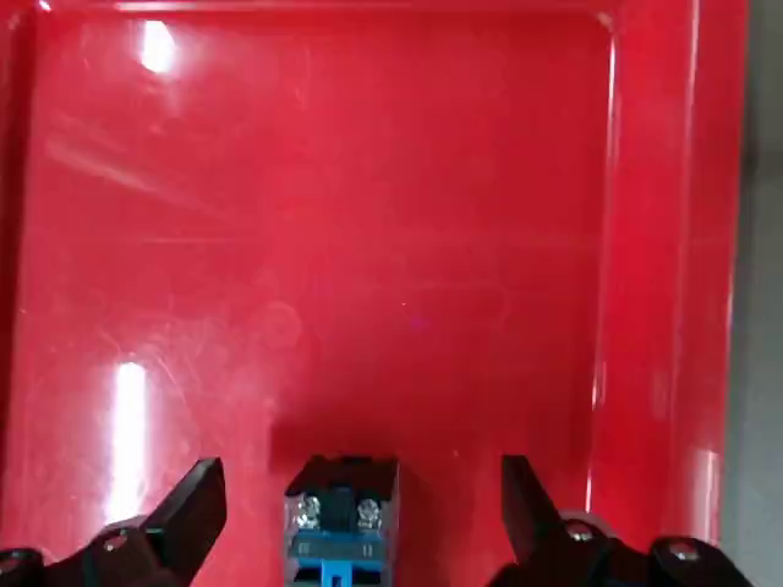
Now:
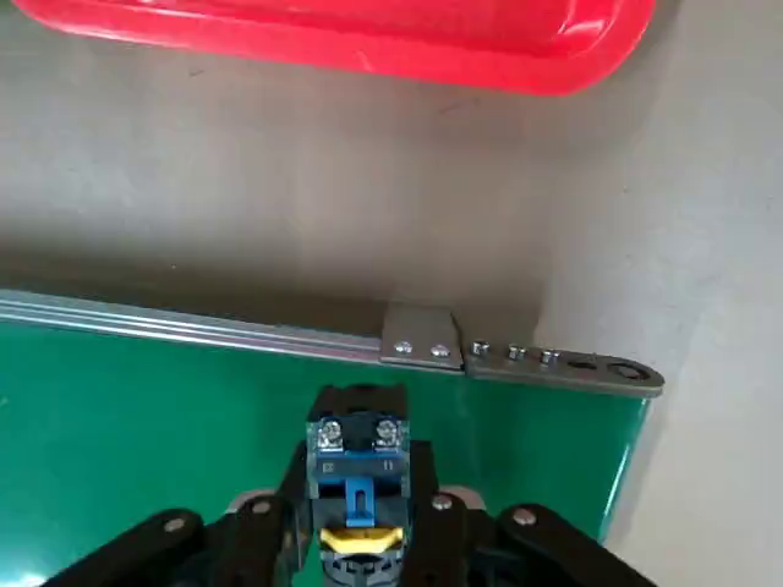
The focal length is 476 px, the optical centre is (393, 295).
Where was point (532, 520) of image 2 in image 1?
on the gripper
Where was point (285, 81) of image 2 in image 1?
out of view
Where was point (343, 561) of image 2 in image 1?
moved
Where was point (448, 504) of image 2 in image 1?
on the gripper
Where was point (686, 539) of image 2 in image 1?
out of view
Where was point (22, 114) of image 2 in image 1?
out of view
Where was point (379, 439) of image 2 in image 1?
moved
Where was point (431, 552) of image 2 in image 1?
on the gripper
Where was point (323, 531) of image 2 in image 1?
moved
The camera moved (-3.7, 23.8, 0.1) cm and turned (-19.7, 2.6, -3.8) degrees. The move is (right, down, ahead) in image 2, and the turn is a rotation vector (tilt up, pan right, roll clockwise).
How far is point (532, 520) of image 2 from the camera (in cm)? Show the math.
Match in image 1: it moves with the camera, so can't triangulate
Depth by eye ≈ 10.0 cm
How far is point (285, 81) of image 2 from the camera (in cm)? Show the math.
Match in image 1: out of view, so can't triangulate
Depth by eye ≈ 21.9 cm
